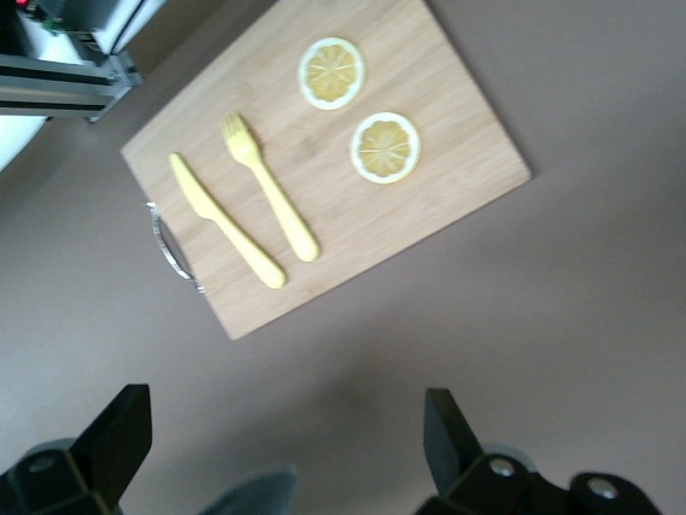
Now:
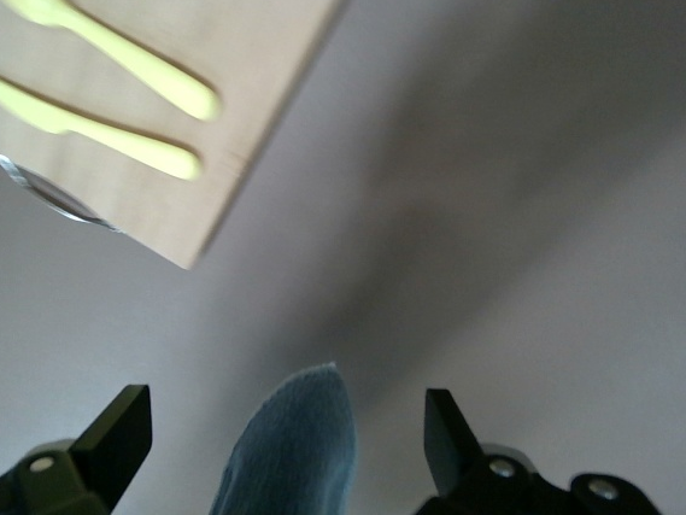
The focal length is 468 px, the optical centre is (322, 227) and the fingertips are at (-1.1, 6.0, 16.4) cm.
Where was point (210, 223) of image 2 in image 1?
[267, 320]
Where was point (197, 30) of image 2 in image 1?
[328, 212]
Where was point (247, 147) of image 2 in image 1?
[320, 290]
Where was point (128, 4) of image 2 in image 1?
[296, 177]
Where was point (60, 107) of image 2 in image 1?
[216, 205]
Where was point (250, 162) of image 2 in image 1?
[315, 297]
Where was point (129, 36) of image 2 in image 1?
[286, 193]
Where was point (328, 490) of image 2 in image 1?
out of view
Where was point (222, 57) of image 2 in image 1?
[335, 233]
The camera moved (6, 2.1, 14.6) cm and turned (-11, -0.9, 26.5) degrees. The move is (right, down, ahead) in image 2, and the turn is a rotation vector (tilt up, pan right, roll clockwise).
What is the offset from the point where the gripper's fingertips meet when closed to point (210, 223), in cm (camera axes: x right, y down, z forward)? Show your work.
Match in image 1: (267, 320)
Lens distortion: small
Without the rotation = (267, 320) rotated by (11, 0.9, -26.5) degrees = (301, 245)
Shift in x = 301 − 210 = 91 px
Pixels from centre = 301 − 322 = -21 px
Depth = (focal length × move right − pixels from centre × move ahead) ÷ shift = (468 × 6 − (-21) × 14.6) ÷ 91 = (2808 − (-306.6)) ÷ 91 = 3114.6 ÷ 91 = 34.2 cm
Right of the camera = (x − centre x) × depth ÷ focal length = (210 − 322) × 34.2 ÷ 468 = -8.2 cm
Down from the camera = (y − centre y) × depth ÷ focal length = (223 − 227) × 34.2 ÷ 468 = -0.3 cm
Offset = (right, down, depth) − fingertips = (-8.2, -0.3, 34.2) − (-1.1, 6.0, 16.4) = (-7.1, -6.3, 17.8) cm
Would the fingertips close on that exact spot? no
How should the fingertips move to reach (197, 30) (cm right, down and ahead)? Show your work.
Match in image 1: (328, 212)
Lens distortion: small
Without the rotation = (328, 212) rotated by (11, 0.9, -26.5) degrees = (307, 121)
Shift in x = 307 − 197 = 110 px
Pixels from centre = 307 − 322 = -15 px
Depth = (focal length × move right − pixels from centre × move ahead) ÷ shift = (468 × 6 − (-15) × 14.6) ÷ 110 = (2808 − (-219)) ÷ 110 = 3027 ÷ 110 = 27.5 cm
Right of the camera = (x − centre x) × depth ÷ focal length = (197 − 322) × 27.5 ÷ 468 = -7.3 cm
Down from the camera = (y − centre y) × depth ÷ focal length = (30 − 227) × 27.5 ÷ 468 = -11.6 cm
Offset = (right, down, depth) − fingertips = (-7.3, -11.6, 27.5) − (-1.1, 6.0, 16.4) = (-6.2, -17.6, 11.1) cm
Would the fingertips close on that exact spot? no
